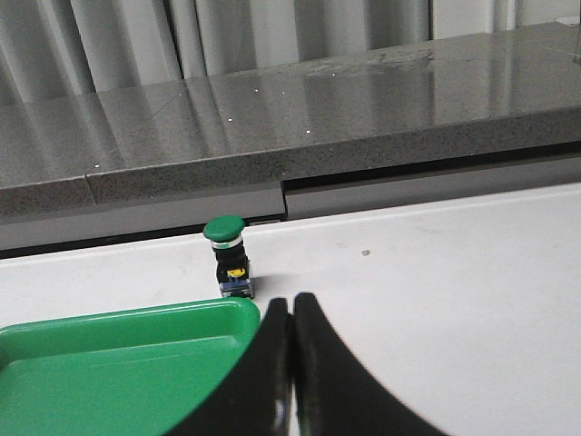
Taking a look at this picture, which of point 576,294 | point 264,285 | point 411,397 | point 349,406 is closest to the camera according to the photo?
point 349,406

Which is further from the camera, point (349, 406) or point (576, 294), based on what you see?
point (576, 294)

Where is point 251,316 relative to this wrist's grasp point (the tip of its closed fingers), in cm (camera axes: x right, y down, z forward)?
(-3.3, 6.0, 26.2)

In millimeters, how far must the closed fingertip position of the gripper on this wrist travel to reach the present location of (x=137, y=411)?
275

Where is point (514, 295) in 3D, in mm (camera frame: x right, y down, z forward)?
(194, 75, 386)

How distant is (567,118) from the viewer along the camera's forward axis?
493 mm

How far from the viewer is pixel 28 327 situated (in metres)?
0.404

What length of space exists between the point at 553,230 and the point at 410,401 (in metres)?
0.268

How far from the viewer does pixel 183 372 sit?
36.4cm

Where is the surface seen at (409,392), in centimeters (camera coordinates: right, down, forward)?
(8.6, 13.0, 31.5)

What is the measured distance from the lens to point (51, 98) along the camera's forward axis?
1.169 m

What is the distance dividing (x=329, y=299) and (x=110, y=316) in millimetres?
198

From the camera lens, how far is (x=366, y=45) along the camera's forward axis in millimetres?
1080

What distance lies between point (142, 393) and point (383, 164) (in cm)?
34.1

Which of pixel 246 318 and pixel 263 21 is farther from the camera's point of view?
pixel 263 21

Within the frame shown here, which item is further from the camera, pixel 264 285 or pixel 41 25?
pixel 41 25

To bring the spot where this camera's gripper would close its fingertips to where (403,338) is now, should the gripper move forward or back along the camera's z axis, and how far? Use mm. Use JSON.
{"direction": "forward", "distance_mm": 245}

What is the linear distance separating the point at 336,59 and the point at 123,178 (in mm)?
665

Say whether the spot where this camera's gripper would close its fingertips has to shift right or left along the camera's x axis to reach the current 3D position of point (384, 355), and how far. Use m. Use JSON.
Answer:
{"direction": "right", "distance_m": 0.072}

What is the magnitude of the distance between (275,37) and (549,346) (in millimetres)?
945

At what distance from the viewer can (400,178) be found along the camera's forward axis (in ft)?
1.812

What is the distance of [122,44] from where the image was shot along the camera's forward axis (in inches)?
43.76

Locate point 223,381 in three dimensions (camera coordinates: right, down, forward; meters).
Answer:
(-0.011, 0.029, 0.076)

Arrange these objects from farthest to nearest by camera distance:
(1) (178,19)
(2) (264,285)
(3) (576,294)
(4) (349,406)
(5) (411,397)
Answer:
(1) (178,19)
(2) (264,285)
(3) (576,294)
(5) (411,397)
(4) (349,406)

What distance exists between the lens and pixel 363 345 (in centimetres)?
36.0

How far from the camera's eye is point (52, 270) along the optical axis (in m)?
0.546

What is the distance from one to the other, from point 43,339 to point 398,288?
323mm
